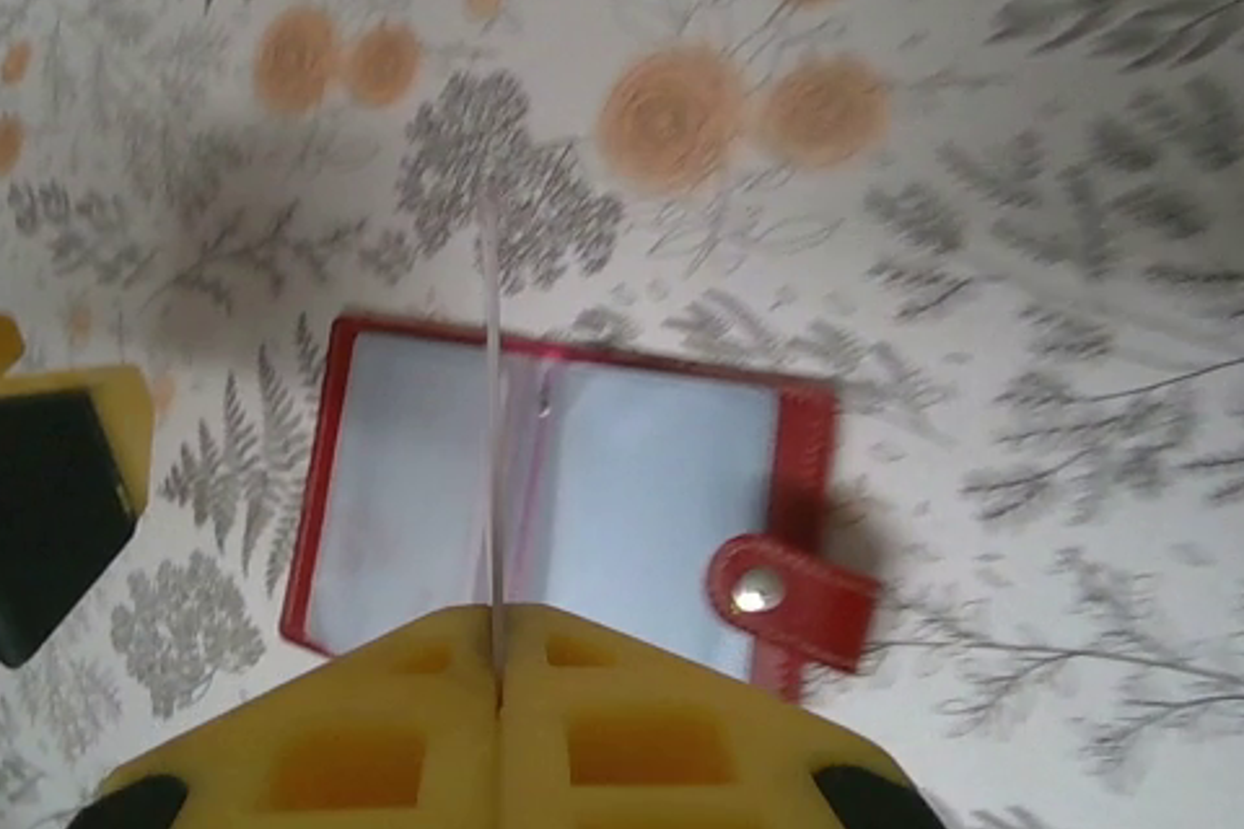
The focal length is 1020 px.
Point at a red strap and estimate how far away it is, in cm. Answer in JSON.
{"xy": [820, 617], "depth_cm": 22.0}
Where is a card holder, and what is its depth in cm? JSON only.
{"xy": [651, 465], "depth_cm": 26.1}
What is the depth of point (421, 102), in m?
0.326
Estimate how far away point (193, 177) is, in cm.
38.1
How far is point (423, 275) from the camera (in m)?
0.316
